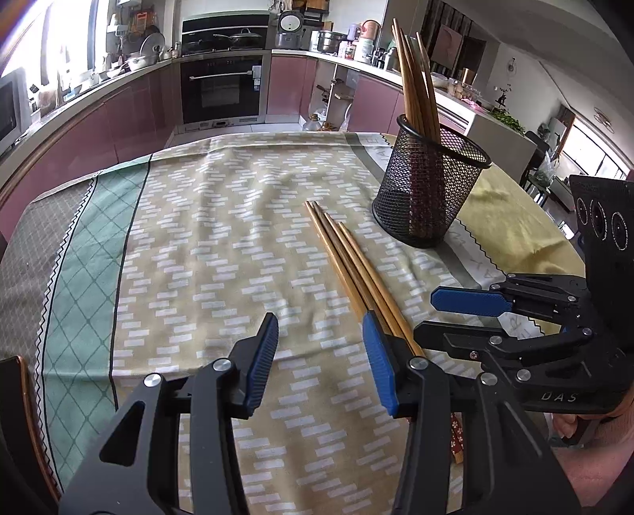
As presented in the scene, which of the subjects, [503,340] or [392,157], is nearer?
[503,340]

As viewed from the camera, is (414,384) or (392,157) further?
(392,157)

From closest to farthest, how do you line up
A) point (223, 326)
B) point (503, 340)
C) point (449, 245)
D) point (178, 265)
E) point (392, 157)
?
point (503, 340), point (223, 326), point (178, 265), point (392, 157), point (449, 245)

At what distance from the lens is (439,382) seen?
0.063 m

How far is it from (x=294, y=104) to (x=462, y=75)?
1.706 m

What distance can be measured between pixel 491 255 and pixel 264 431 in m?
0.274

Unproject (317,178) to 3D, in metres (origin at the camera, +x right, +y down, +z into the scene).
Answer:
(-0.003, -0.086, 0.261)

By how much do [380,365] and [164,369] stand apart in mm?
121

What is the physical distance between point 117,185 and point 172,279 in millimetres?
179

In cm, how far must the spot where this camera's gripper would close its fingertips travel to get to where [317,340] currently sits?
2.3

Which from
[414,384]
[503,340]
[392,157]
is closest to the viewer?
[414,384]

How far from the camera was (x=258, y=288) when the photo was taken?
162mm

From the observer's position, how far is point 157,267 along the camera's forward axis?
0.156 meters

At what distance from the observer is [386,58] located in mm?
1021

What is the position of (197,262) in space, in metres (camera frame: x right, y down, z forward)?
(-0.092, 0.004, 0.166)

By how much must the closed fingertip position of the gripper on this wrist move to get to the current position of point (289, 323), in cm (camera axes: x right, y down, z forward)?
(-1.9, 0.7, 1.9)

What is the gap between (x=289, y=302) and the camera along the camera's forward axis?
0.523ft

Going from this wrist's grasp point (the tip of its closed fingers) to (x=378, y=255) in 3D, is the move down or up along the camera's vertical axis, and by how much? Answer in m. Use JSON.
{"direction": "up", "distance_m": 0.035}

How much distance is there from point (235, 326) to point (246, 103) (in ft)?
7.984

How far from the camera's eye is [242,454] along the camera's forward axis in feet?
0.301

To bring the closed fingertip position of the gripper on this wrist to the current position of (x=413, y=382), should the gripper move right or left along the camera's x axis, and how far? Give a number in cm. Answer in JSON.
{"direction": "right", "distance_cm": 3.1}

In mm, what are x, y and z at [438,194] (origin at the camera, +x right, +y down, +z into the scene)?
(94, -49, 174)

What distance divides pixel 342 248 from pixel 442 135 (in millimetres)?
157

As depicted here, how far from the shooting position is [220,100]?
5.949ft

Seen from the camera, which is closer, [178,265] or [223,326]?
[223,326]

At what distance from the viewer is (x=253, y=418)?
0.350 ft

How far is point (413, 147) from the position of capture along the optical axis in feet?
0.538
